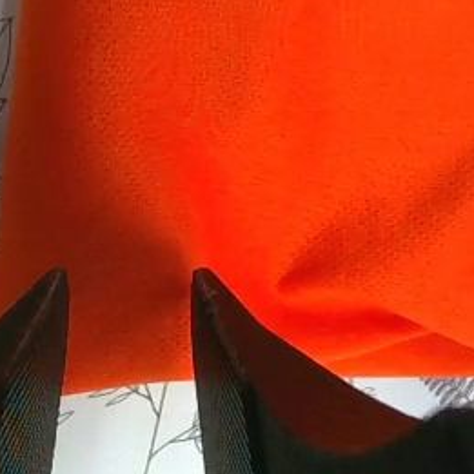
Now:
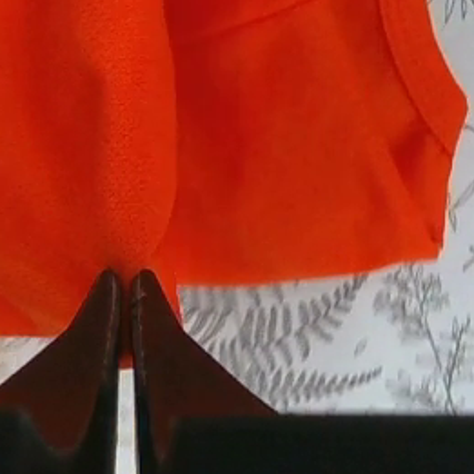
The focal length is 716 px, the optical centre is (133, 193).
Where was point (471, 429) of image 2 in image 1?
on the gripper
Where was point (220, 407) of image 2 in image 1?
on the gripper
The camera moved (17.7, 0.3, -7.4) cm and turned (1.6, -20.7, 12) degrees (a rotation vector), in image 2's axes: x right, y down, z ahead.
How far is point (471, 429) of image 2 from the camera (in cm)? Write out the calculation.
In image 1: it moves with the camera, so can't triangulate
Estimated depth ≈ 3.3 cm
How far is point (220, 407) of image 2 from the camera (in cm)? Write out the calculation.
In image 1: it moves with the camera, so can't triangulate
Estimated depth ≈ 8.0 cm
